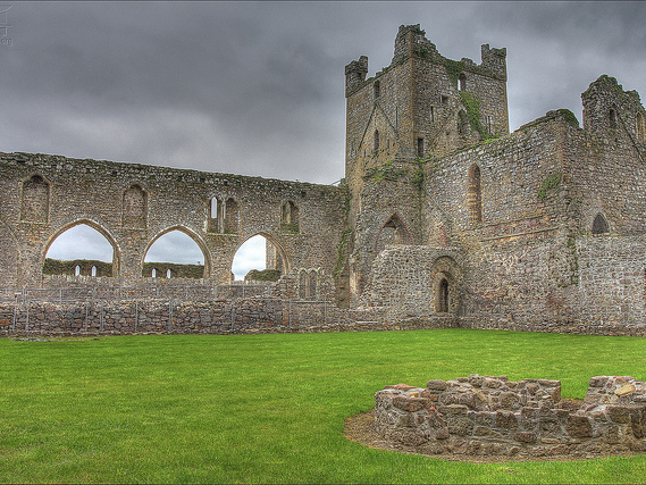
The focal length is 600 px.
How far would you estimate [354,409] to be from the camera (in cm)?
674

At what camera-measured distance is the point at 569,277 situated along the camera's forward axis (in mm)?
18159

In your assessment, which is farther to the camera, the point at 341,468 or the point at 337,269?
the point at 337,269

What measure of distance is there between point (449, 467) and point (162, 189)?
75.7 ft

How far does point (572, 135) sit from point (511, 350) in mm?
9216

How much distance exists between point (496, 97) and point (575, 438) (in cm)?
2904

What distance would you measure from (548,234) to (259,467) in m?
16.3

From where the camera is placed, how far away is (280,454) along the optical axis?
16.5 ft

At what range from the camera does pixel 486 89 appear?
3178 centimetres

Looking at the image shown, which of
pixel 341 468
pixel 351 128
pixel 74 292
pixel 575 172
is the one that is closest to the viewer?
pixel 341 468

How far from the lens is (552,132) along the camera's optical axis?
18.9 meters

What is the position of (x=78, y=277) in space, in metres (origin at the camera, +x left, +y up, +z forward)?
(9.61, -1.39, 23.59)

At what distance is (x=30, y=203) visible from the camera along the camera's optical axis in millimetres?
23826

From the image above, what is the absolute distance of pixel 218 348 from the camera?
12713 mm

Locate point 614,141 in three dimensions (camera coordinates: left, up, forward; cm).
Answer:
(-977, 338, 1981)

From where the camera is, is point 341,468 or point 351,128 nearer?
point 341,468

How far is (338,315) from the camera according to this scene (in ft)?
64.5

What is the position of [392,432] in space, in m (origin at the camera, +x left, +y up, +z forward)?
(-0.66, -1.81, 5.66)

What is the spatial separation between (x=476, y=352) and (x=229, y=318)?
7.98 meters

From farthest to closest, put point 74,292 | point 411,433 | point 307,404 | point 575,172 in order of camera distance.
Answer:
point 74,292, point 575,172, point 307,404, point 411,433

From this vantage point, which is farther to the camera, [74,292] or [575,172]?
[74,292]

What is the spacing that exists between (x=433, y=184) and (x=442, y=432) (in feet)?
64.9

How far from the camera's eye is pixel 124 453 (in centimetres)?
497
